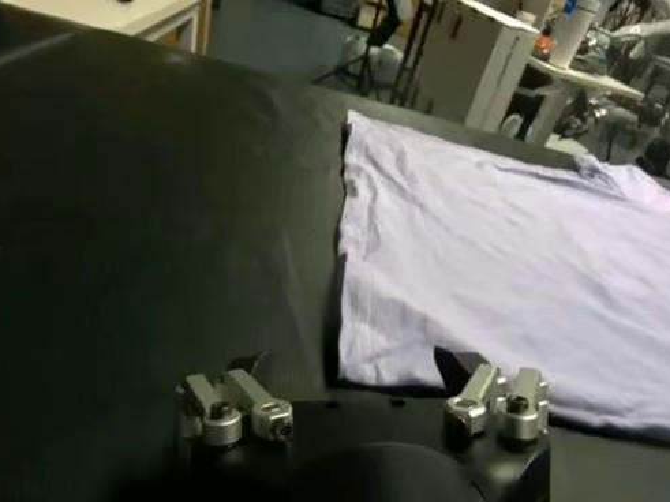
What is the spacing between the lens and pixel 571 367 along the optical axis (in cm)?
27.7

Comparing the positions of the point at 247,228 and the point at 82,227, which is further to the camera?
the point at 247,228

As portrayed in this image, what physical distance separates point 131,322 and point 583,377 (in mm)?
265

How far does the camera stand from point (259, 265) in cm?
29.5

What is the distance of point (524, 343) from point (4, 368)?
0.28 m

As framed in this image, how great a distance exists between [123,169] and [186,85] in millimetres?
208

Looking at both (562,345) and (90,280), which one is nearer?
(90,280)

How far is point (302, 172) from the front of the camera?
0.41 m

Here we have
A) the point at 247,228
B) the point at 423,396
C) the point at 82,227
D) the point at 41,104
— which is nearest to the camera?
the point at 423,396

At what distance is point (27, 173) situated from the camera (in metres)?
0.31

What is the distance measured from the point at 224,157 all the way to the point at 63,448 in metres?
0.27

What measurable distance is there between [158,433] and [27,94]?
0.36m

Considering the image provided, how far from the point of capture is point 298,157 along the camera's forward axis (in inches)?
17.06

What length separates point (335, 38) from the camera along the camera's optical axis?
15.585 ft

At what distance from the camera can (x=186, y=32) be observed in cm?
106.9

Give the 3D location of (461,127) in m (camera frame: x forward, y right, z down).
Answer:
(0.641, 0.182, -0.177)

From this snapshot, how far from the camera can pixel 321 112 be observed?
546 millimetres

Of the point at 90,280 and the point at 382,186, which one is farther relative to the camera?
the point at 382,186

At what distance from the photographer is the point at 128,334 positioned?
0.23 metres

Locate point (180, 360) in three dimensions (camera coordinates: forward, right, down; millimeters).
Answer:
(223, -77, 55)

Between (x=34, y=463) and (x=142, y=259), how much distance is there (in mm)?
128

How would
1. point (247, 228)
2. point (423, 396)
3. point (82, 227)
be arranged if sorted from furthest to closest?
point (247, 228), point (82, 227), point (423, 396)

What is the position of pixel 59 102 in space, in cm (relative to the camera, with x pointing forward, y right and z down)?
(40.5, -25.0, -13.4)
